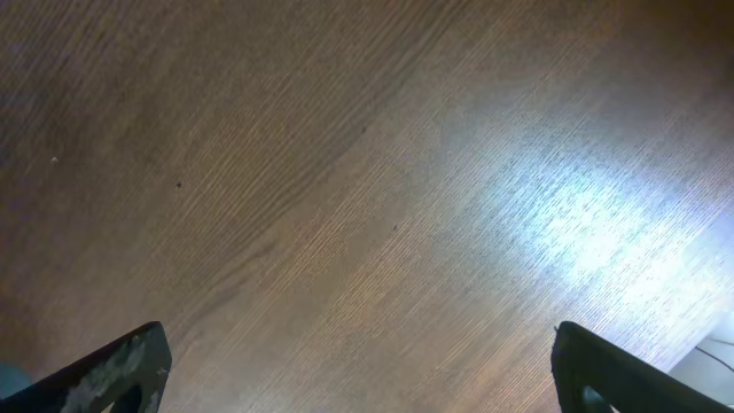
Question: How far does the camera sit from the spot at 57,252?
Answer: about 27.7 centimeters

Question: How far does the camera sit from the spot at 95,248?
Answer: about 27.9 centimeters

Question: How far does the camera sit from the spot at 657,86?
Answer: about 29.4 centimeters

